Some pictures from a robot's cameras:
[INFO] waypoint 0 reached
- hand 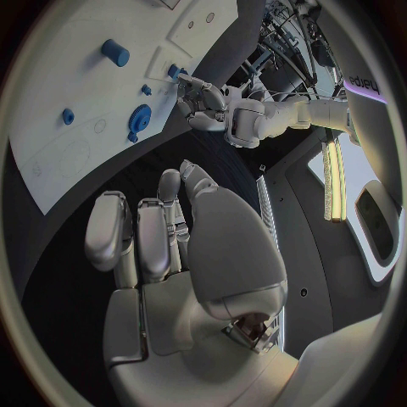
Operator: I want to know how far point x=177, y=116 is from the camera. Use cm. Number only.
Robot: 41.7
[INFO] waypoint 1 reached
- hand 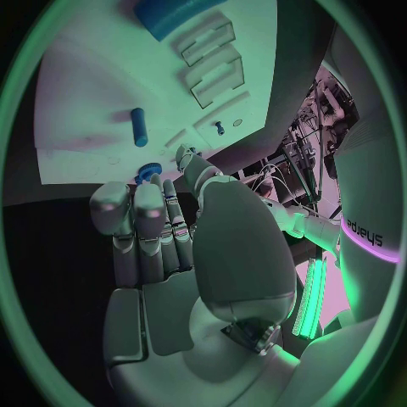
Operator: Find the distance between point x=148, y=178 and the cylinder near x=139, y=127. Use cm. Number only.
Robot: 16.4
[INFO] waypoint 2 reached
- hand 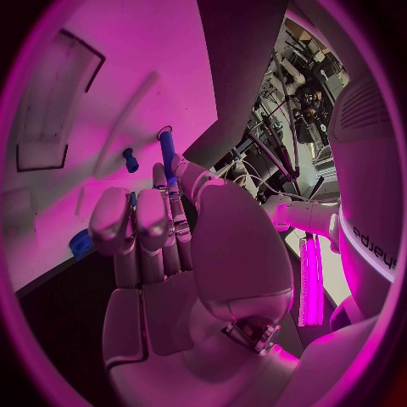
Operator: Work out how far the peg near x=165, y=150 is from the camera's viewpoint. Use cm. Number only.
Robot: 12.3
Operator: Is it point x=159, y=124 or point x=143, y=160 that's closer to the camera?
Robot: point x=159, y=124
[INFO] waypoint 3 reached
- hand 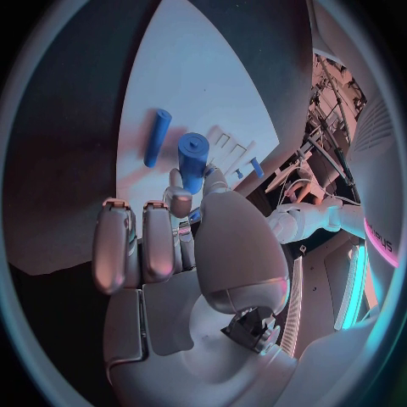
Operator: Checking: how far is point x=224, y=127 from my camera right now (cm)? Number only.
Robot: 14.0
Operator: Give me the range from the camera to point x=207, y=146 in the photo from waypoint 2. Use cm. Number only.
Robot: 31.8
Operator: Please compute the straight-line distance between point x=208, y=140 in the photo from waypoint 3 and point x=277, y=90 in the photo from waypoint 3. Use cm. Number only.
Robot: 13.6
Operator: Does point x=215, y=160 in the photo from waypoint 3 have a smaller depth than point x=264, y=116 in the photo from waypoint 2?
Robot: yes
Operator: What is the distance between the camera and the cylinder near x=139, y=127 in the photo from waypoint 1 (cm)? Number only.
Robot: 10.8
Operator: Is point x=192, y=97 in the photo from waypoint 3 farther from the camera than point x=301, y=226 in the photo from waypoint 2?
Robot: no
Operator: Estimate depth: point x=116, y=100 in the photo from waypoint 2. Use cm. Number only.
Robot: 6.0
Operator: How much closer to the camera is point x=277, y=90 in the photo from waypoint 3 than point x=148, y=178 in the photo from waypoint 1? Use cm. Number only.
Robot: 13.7
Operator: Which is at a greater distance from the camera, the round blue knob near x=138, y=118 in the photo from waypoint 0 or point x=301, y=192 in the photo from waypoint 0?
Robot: point x=301, y=192 in the photo from waypoint 0
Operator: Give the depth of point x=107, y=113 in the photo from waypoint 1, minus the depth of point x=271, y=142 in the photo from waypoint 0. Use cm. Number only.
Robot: -213.9
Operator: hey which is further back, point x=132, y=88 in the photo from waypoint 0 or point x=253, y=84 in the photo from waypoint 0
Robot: point x=253, y=84 in the photo from waypoint 0
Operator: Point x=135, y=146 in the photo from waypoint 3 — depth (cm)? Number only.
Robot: 10.0
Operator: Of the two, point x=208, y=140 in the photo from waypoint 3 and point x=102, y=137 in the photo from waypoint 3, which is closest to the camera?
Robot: point x=102, y=137 in the photo from waypoint 3
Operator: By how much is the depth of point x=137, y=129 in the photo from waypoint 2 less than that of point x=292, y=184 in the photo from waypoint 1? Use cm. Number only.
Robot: 105.1
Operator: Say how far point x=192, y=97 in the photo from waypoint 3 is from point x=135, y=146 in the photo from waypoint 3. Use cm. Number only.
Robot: 6.8
